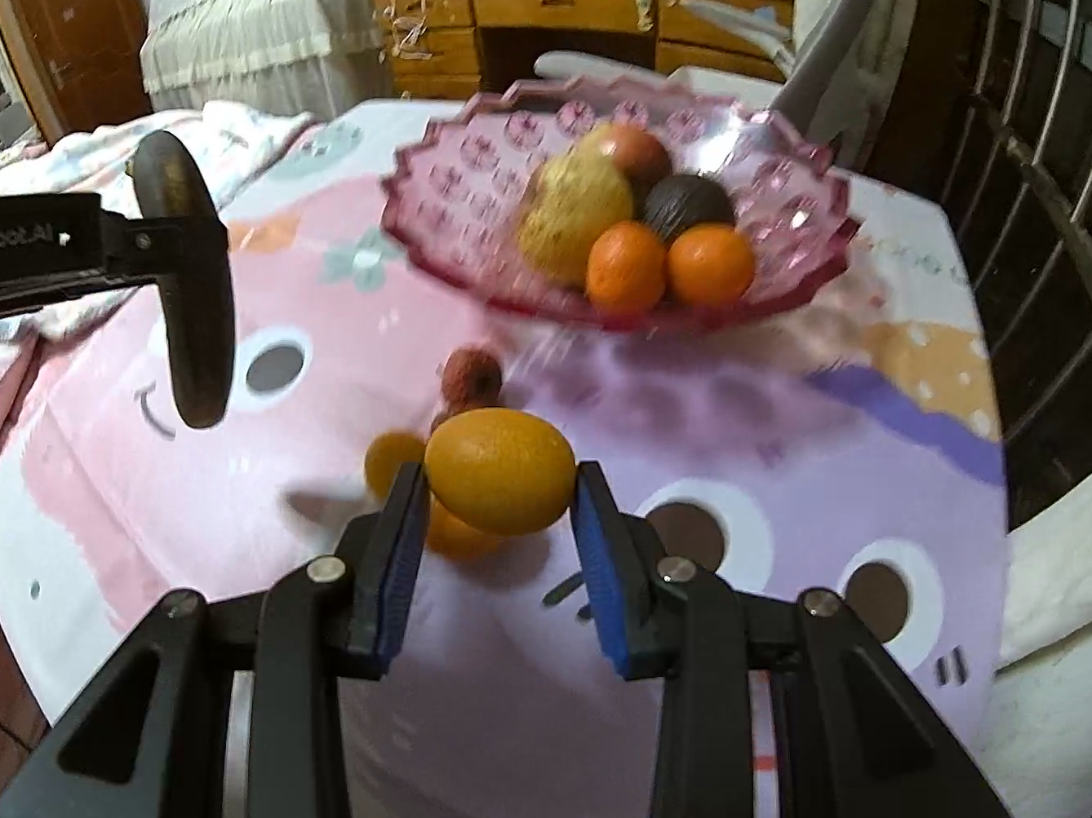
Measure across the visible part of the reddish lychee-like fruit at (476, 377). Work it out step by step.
Real size: about 2.9 cm
Edges: (441, 377), (502, 377)
Size in pixels = 502 - 441 = 61 px
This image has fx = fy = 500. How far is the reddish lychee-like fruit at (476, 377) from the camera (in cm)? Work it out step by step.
Depth = focal length * real size / size in pixels = 500 * 2.9 / 61 = 23.8 cm
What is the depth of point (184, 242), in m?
0.141
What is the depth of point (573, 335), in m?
0.273
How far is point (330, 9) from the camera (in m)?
1.220
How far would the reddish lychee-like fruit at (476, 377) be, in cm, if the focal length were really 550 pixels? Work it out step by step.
Depth = focal length * real size / size in pixels = 550 * 2.9 / 61 = 26.1 cm
